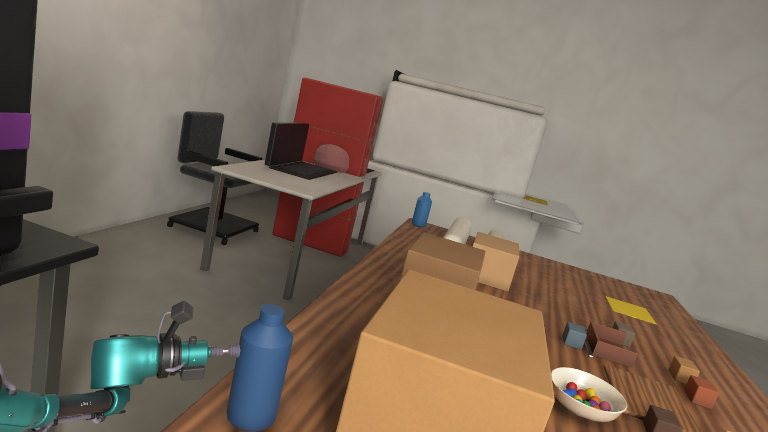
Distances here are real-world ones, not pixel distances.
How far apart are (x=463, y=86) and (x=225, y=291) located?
3.448m

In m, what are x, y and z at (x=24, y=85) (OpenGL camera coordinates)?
(-0.956, 0.347, -1.320)

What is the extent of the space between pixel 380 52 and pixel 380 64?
130mm

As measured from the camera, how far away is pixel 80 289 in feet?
9.411

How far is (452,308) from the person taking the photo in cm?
94.5

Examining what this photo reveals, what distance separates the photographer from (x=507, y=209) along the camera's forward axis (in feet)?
15.061

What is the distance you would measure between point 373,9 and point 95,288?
13.388ft

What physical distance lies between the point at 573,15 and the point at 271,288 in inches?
158.19

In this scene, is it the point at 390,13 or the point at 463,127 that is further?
the point at 390,13

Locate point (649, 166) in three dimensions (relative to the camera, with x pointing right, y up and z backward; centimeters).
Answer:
(272.0, 50.7, -508.9)

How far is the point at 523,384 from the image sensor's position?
2.392ft

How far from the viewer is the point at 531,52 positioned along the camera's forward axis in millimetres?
5186

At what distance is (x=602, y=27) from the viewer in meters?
4.980

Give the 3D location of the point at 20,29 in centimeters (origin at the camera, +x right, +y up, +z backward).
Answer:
(-92.8, 47.6, -126.8)

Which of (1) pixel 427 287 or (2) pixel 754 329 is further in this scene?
(2) pixel 754 329

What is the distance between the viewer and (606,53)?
16.440 feet

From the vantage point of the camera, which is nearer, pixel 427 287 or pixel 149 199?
pixel 427 287

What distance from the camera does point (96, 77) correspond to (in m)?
3.337

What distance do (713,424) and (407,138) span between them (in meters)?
3.751

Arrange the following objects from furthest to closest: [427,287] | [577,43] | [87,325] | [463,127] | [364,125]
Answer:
1. [577,43]
2. [463,127]
3. [364,125]
4. [87,325]
5. [427,287]

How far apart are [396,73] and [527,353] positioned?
4.214 m

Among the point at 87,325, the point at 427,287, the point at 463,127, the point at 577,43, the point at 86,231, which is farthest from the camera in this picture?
the point at 577,43

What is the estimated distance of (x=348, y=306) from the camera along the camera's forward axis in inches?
57.54
